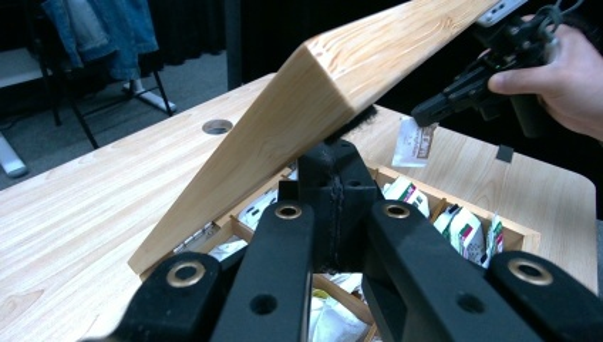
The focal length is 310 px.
Is pixel (26, 167) less than 1000 mm from the camera?
nope

In this image, is pixel (369, 26) over 35 mm away from the camera?
yep

What's the depth of pixel (218, 80) in this frame?
2263 mm

Give me the depth of pixel (297, 57).
60 mm

Between pixel (427, 194) and pixel (253, 130), what's closest to the camera?
pixel (253, 130)

